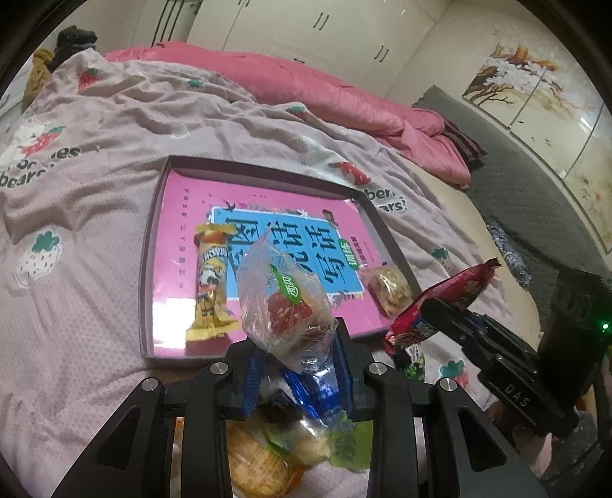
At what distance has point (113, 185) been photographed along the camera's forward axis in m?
0.187

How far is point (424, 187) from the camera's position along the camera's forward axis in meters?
0.560

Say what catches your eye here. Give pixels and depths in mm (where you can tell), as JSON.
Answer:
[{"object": "pink book", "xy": [184, 214], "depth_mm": 221}, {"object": "green label", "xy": [290, 292], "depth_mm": 90}, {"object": "shallow box lid", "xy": [153, 244], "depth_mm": 177}, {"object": "yellow wrapped snack bar", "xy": [211, 284], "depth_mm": 161}, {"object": "strawberry-print blanket", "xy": [95, 161]}]

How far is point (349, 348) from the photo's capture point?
92 millimetres

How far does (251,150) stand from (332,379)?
34.3 cm

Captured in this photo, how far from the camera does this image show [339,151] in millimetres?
470

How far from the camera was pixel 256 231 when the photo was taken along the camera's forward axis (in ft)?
0.831

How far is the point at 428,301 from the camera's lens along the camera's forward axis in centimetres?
14.8

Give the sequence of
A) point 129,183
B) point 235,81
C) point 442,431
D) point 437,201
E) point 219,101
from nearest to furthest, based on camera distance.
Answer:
1. point 442,431
2. point 129,183
3. point 219,101
4. point 235,81
5. point 437,201

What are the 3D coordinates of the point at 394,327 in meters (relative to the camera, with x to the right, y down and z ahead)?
(0.077, 0.054, 0.180)

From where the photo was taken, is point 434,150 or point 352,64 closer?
point 434,150

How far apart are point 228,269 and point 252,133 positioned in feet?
0.953

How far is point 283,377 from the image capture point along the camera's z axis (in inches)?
6.91

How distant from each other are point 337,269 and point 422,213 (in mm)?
316

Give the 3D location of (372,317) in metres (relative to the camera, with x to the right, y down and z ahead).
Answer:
(0.080, 0.062, 0.252)

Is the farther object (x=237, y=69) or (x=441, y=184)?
(x=441, y=184)

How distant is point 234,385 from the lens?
0.072 m

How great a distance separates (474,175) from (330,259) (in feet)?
5.371
